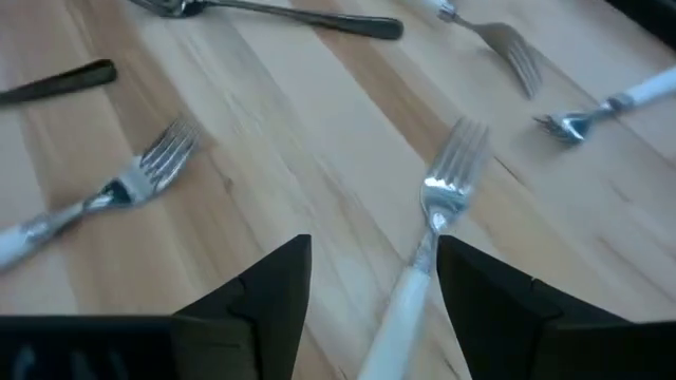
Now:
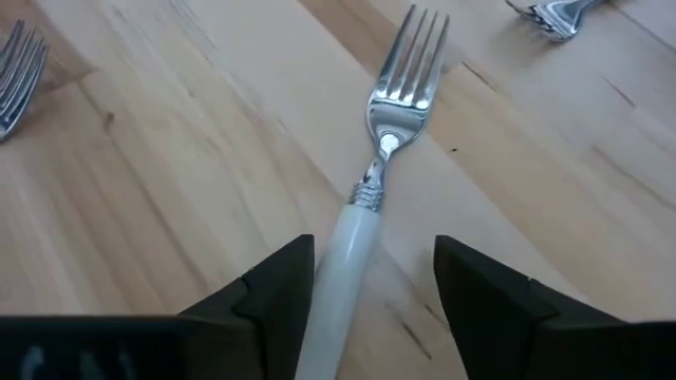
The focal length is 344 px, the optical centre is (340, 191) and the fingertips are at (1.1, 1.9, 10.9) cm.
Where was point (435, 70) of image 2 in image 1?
[476, 164]
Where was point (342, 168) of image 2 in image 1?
[402, 236]
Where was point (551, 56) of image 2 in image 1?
[565, 157]
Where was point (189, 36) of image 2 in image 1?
[288, 122]
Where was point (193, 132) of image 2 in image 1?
[292, 199]
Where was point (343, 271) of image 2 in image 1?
[403, 319]
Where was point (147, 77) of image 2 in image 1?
[257, 152]
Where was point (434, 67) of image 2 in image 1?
[475, 161]
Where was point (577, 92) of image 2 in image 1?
[585, 189]
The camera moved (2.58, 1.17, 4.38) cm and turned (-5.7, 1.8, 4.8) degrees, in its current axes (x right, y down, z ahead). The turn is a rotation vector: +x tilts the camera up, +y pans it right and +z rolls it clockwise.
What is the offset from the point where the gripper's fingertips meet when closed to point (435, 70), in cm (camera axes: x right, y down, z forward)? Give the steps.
Match in image 1: (476, 164)
Lens distortion: small
Corrected for the turn = (476, 164) rotated by (5.7, -1.8, -4.8) degrees = (461, 119)
Disparity in y = 119 - 70 = 49 px
Pixels from centre = 119 - 191 = -72 px
Depth = (focal length * move down - pixels from centre * move ahead) / disparity = (344 * 1.17 - (-72) * 4.38) / 49 = (402.48 - (-315.36)) / 49 = 717.84 / 49 = 14.6 cm
Right of the camera = (x - centre x) * depth / focal length = (435 - 340) * 14.6 / 344 = 4.0 cm
Down from the camera = (y - centre y) * depth / focal length = (70 - 191) * 14.6 / 344 = -5.1 cm
From the fingertips = (right, down, depth) - fingertips = (4.0, -5.1, 14.6) - (1.1, 1.9, 10.9) = (2.9, -7.0, 3.7) cm
Between the fingers? no
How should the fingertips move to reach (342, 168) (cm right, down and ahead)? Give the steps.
Match in image 1: (402, 236)
Lens distortion: small
Corrected for the turn = (402, 236) rotated by (5.7, -1.8, -4.8) degrees = (393, 197)
Disparity in x = 393 - 342 = 51 px
Pixels from centre = 393 - 340 = 53 px
Depth = (focal length * move right - pixels from centre * move ahead) / disparity = (344 * 2.58 - 53 * 4.38) / 51 = (887.52 - 232.14) / 51 = 655.38 / 51 = 12.9 cm
Right of the camera = (x - centre x) * depth / focal length = (342 - 340) * 12.9 / 344 = 0.1 cm
Down from the camera = (y - centre y) * depth / focal length = (168 - 191) * 12.9 / 344 = -0.9 cm
From the fingertips = (right, down, depth) - fingertips = (0.1, -0.9, 12.9) - (1.1, 1.9, 10.9) = (-1.0, -2.8, 2.0) cm
Between the fingers? no
